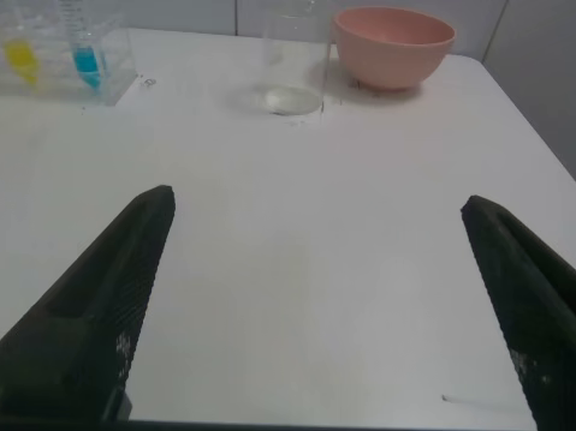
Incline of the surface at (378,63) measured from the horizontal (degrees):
68
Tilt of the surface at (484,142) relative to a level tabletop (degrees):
0
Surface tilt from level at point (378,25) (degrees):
61
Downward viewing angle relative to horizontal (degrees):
42
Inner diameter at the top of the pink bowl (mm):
143
